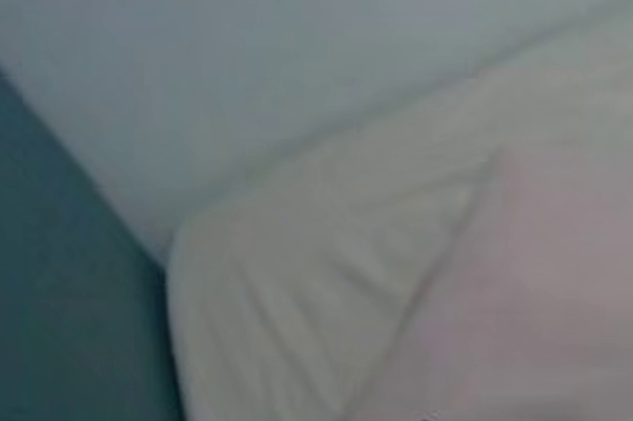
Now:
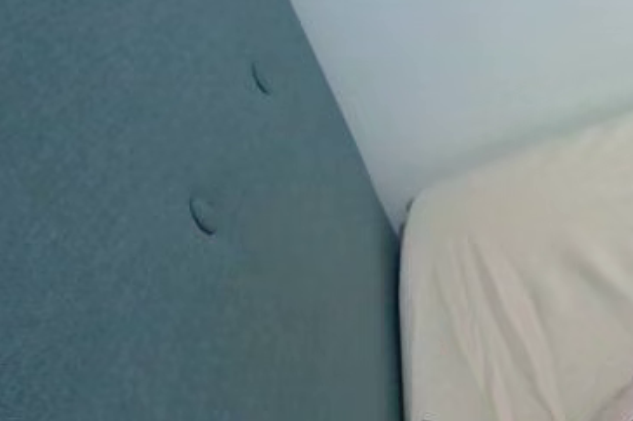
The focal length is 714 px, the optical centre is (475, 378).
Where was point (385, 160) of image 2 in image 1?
[138, 201]
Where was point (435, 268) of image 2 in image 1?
[206, 299]
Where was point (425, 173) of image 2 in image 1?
[183, 206]
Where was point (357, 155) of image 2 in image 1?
[102, 201]
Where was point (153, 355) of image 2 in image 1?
out of view
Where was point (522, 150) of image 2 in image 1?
[276, 169]
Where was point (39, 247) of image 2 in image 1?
out of view
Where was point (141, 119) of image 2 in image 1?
out of view
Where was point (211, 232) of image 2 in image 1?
out of view
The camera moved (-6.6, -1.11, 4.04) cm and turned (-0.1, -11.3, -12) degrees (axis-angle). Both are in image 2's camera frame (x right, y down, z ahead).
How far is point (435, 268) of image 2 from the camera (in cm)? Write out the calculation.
Match in image 1: (206, 299)
Lens distortion: small
With the camera's turn undone = (206, 299) rotated by (0.1, 11.3, 12) degrees = (377, 264)
Shift in x = 377 - 435 = -58 px
Pixels from centre = 377 - 475 = -98 px
Depth = (focal length * move right - pixels from centre * move ahead) / shift = (714 * (-6.6) - (-98) * 4.04) / (-58) = (-4712.4 - (-395.92)) / (-58) = -4316.48 / (-58) = 74.4 cm
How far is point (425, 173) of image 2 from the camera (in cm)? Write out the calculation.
Match in image 1: (183, 206)
Lens distortion: small
With the camera's turn undone = (183, 206) rotated by (0.1, 11.3, 12) degrees = (375, 174)
Shift in x = 375 - 425 = -50 px
Pixels from centre = 375 - 475 = -100 px
Depth = (focal length * move right - pixels from centre * move ahead) / shift = (714 * (-6.6) - (-100) * 4.04) / (-50) = (-4712.4 - (-404)) / (-50) = -4308.4 / (-50) = 86.2 cm
